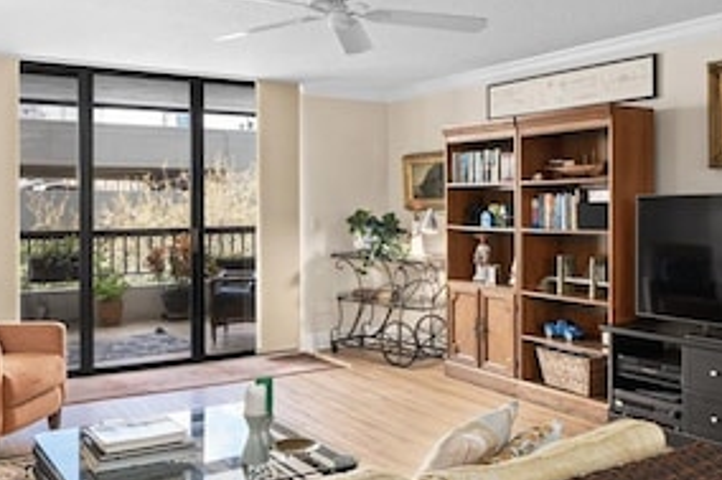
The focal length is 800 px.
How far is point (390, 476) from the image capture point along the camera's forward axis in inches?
54.5

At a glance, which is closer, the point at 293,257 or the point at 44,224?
the point at 44,224

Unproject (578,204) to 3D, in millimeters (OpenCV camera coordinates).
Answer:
(1388, -234, 5187)

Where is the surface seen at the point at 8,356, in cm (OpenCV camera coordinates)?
(-197, 65, 440)

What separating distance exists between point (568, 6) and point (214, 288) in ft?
12.3

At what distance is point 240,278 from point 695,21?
4.01 m

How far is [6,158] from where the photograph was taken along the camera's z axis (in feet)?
18.2

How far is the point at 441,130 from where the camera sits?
6.70 m

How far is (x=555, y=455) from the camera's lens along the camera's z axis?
5.07ft

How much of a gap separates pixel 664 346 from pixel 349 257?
123 inches

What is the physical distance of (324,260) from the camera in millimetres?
7130

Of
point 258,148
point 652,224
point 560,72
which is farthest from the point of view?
point 258,148

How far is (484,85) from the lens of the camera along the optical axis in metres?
6.35

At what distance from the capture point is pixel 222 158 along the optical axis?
6.65 metres

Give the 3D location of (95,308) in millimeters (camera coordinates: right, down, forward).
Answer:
(-2055, 524, 6102)

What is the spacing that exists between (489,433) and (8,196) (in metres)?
4.73

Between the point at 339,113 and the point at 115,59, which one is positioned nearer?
the point at 115,59

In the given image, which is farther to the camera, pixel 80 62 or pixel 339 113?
pixel 339 113

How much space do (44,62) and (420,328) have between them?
3747 mm

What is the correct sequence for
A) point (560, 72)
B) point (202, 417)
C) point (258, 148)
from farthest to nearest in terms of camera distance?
point (258, 148) → point (560, 72) → point (202, 417)

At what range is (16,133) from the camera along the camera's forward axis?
5545mm

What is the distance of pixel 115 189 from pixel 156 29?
1.85m

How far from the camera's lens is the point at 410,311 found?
714 centimetres
